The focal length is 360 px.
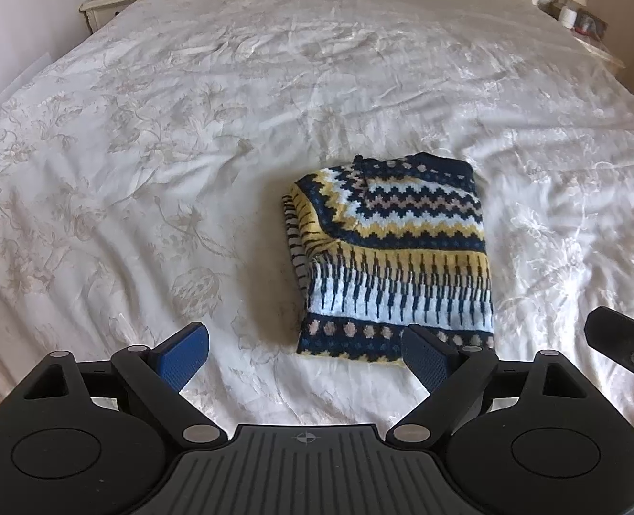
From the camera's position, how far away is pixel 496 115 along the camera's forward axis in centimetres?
45.6

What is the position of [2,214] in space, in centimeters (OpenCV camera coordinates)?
(-37.6, -4.8, 29.6)

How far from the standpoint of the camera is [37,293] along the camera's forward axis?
9.89 inches

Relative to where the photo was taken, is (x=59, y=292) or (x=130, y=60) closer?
(x=59, y=292)

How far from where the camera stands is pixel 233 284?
0.933 ft

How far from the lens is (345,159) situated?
375mm

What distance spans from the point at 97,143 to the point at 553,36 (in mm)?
1245

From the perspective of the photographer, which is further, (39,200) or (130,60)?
(130,60)

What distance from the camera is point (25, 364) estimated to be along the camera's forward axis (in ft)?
0.671

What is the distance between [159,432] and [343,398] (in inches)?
7.31

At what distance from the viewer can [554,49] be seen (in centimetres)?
70.7

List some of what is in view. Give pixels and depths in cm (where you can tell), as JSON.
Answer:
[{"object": "bed", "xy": [261, 86], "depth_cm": 45.9}, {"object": "knitted sweater", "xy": [393, 257]}]

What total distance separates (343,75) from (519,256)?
1.214ft

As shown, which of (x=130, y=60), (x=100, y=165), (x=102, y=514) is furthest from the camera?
(x=130, y=60)

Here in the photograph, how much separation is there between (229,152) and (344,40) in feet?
1.290

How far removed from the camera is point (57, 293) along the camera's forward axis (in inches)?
10.10

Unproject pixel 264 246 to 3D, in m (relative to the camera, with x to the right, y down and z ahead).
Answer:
(-0.046, -0.010, 0.308)

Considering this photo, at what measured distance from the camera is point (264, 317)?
0.267m
